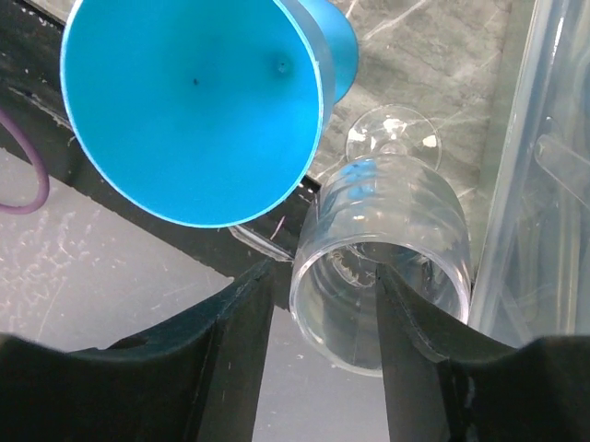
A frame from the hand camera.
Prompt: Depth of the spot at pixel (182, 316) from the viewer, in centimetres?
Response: roughly 9.4 centimetres

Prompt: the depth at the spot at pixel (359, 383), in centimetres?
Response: roughly 38.9 centimetres

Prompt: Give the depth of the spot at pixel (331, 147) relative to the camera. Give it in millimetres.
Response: roughly 292 millimetres

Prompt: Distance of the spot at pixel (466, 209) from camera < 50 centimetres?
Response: yep

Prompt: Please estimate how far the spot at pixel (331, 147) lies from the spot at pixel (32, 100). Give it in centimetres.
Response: roughly 23.5 centimetres

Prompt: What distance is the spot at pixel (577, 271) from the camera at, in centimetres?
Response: roughly 13.1 centimetres

